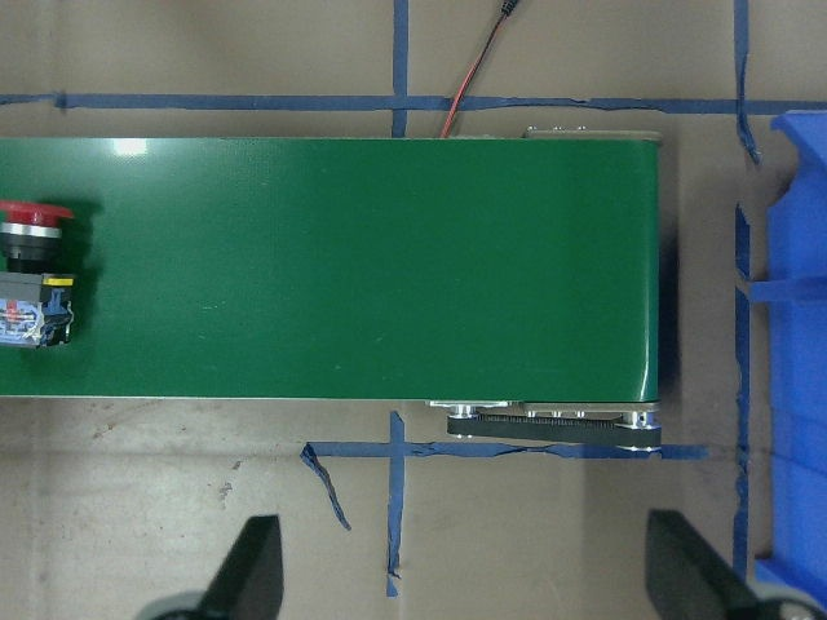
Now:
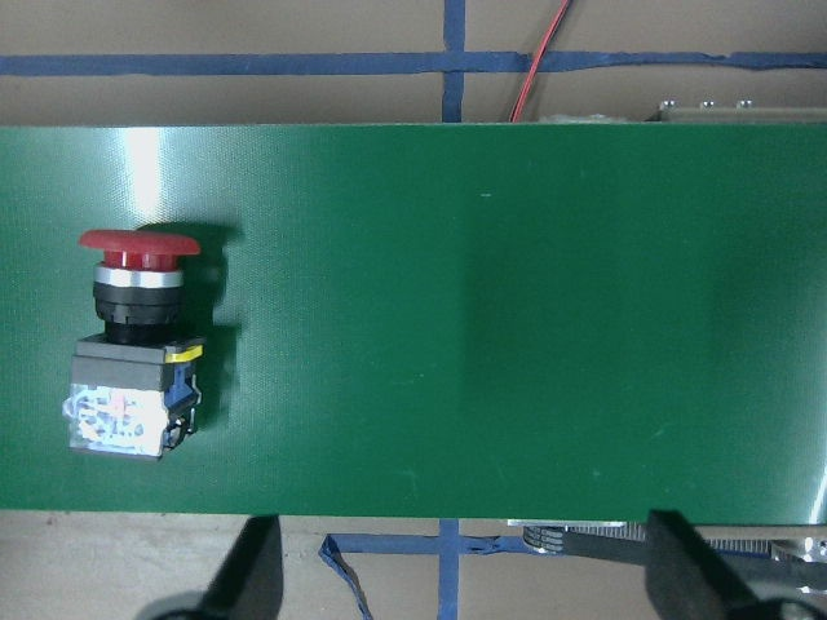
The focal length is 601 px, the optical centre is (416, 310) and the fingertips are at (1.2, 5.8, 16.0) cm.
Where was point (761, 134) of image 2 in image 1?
[589, 148]
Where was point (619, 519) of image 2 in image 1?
[504, 399]
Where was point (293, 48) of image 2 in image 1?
[287, 91]
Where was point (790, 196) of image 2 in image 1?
[609, 186]
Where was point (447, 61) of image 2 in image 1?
[395, 102]
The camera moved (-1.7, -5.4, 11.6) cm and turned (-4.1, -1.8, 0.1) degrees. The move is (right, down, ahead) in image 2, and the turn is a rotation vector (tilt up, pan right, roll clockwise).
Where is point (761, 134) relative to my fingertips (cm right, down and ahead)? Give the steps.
In image 1: (589, 148)
Lens distortion: small
Corrected for the turn = (589, 148) rotated by (4.1, 1.8, -0.1) degrees = (613, 99)
Parallax in x = 613 - 761 = -148 px
Pixels from centre = 613 - 416 = 197 px
Depth = (focal length * move right - pixels from centre * move ahead) / parallax = (601 * (-1.7) - 197 * 11.6) / (-148) = (-1021.7 - 2285.2) / (-148) = -3306.9 / (-148) = 22.3 cm
Right of the camera = (x - centre x) * depth / focal length = (761 - 416) * 22.3 / 601 = 12.8 cm
Down from the camera = (y - centre y) * depth / focal length = (134 - 310) * 22.3 / 601 = -6.5 cm
From the fingertips = (right, down, depth) - fingertips = (12.8, -6.5, 22.3) - (1.2, 5.8, 16.0) = (11.6, -12.3, 6.3) cm
Would closing now pinch that exact spot? no
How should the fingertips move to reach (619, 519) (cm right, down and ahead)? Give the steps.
In image 1: (504, 399)
Lens distortion: small
Corrected for the turn = (504, 399) rotated by (4.1, 1.8, -0.1) degrees = (523, 356)
Parallax in y = 356 - 519 = -163 px
Pixels from centre = 356 - 310 = 46 px
Depth = (focal length * move down - pixels from centre * move ahead) / parallax = (601 * (-5.4) - 46 * 11.6) / (-163) = (-3245.4 - 533.6) / (-163) = -3779 / (-163) = 23.2 cm
Right of the camera = (x - centre x) * depth / focal length = (619 - 416) * 23.2 / 601 = 7.8 cm
Down from the camera = (y - centre y) * depth / focal length = (519 - 310) * 23.2 / 601 = 8.1 cm
From the fingertips = (right, down, depth) - fingertips = (7.8, 8.1, 23.2) - (1.2, 5.8, 16.0) = (6.6, 2.3, 7.2) cm
Would closing now pinch that exact spot? no
